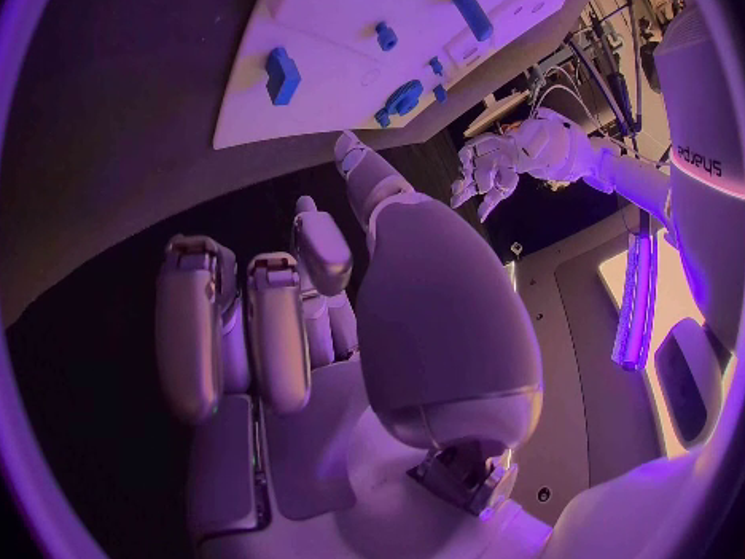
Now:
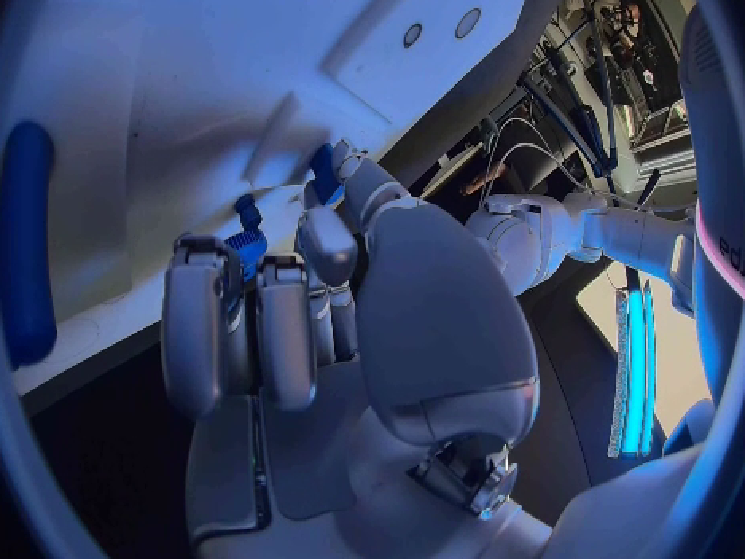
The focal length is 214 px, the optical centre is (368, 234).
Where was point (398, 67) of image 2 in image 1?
[507, 21]
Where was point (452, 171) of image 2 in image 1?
[498, 113]
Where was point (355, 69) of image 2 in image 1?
[497, 19]
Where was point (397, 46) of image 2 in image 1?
[511, 14]
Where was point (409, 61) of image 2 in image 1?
[512, 20]
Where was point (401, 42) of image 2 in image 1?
[513, 13]
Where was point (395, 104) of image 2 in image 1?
[499, 36]
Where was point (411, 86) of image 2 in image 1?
[507, 30]
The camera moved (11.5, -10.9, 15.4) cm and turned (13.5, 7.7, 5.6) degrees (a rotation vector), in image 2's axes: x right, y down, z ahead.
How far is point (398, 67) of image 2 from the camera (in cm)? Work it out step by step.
Same point in image 1: (507, 21)
Lens distortion: too large to triangulate
Depth by eye ≈ 10.9 cm
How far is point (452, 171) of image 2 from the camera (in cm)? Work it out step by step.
Same point in image 1: (498, 113)
Lens distortion: too large to triangulate
Depth by eye ≈ 150.2 cm
